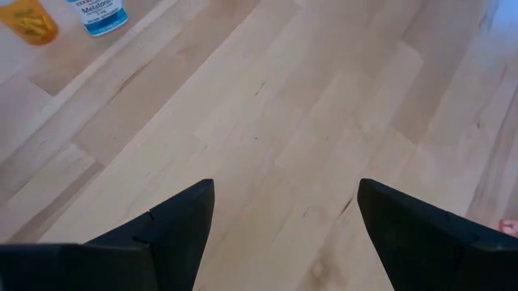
(1) Of the orange bottle at x=24, y=15 and the white bottle at x=103, y=15, how many sit further left in the photo than the white bottle at x=103, y=15: one or none?
Solution: one
(2) If a sideways scanning beam hits the white bottle at x=103, y=15 after the orange bottle at x=24, y=15, is it travelling toward the left or right?
Solution: right
